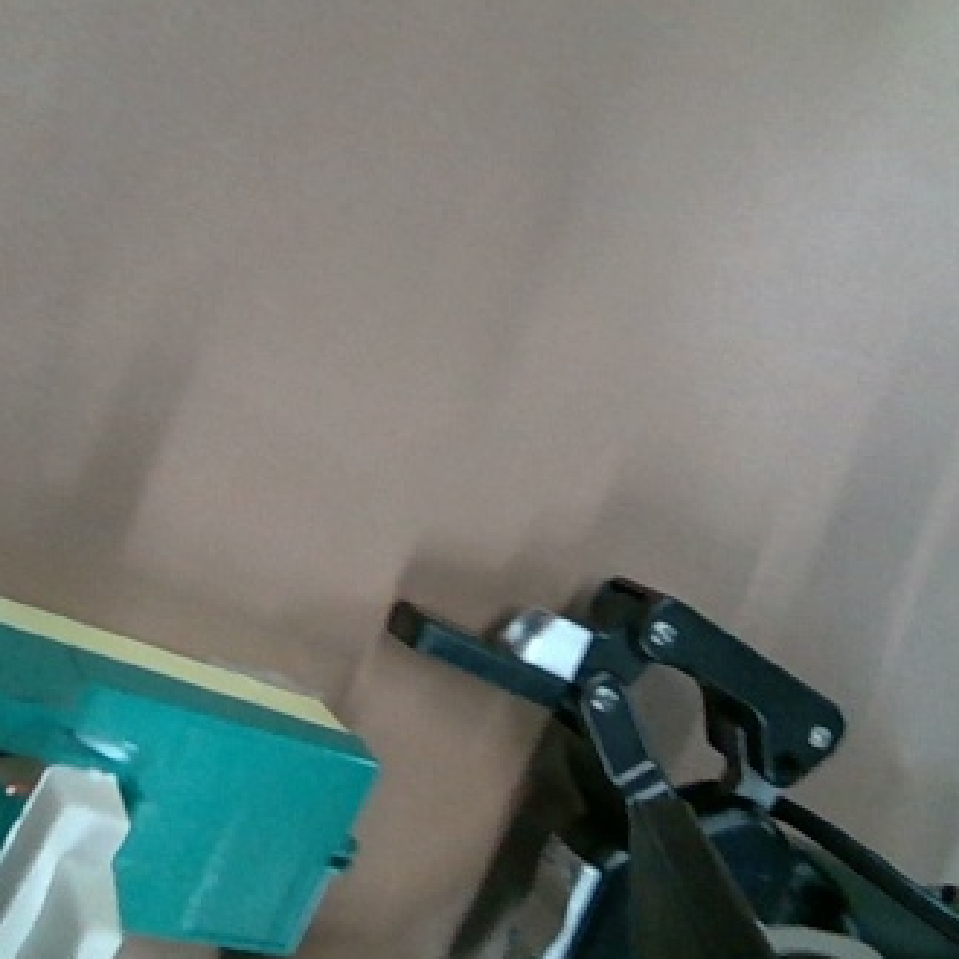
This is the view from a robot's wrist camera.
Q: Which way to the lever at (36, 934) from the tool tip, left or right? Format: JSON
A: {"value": "left"}
